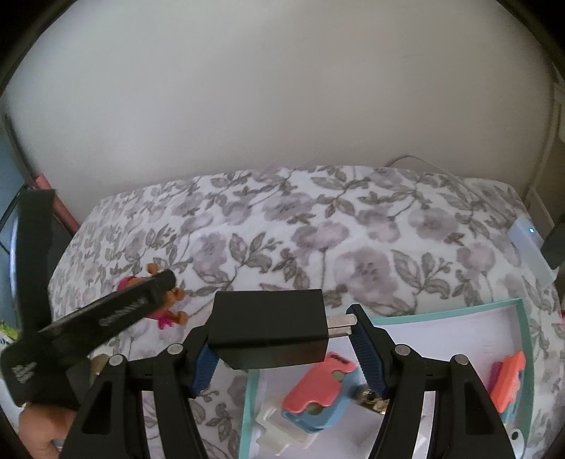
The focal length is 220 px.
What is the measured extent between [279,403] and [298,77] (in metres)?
0.420

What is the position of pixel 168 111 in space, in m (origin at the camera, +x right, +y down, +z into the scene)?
(-0.257, -0.299, 0.352)

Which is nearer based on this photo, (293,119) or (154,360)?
(154,360)

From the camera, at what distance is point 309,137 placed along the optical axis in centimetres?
35.4

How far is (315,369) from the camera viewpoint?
0.152 metres

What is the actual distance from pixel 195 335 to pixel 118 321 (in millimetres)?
51

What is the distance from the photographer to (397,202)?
274 mm

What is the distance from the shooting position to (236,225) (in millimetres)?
314

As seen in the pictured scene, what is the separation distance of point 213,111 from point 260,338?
1.386 ft

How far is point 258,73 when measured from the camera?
0.904ft

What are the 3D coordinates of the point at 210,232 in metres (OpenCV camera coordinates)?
(-0.116, -0.025, 0.317)

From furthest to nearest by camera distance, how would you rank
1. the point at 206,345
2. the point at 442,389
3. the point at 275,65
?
the point at 275,65 → the point at 206,345 → the point at 442,389

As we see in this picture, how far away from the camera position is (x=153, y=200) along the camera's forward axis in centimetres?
44.3

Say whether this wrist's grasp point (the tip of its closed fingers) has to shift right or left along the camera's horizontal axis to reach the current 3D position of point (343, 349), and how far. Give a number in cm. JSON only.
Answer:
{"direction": "right", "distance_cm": 5.1}

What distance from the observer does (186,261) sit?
0.295 m

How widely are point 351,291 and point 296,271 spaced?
2.62 inches

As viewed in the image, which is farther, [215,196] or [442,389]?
[215,196]

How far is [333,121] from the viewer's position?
1.051ft

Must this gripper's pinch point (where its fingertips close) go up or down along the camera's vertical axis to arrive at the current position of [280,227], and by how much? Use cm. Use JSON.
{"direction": "up", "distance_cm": 6.4}

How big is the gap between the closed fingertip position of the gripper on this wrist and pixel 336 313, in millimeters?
94

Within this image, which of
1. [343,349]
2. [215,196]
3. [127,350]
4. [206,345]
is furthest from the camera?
[215,196]

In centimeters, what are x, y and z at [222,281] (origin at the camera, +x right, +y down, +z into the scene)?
(-7.9, 4.0, 26.0)

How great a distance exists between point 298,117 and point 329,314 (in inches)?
12.57

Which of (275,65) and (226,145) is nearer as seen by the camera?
(275,65)

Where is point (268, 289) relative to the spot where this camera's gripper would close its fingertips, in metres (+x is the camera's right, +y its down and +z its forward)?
(-0.021, 0.009, 0.111)

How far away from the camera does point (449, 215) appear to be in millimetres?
241

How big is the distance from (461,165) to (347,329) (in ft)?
1.373
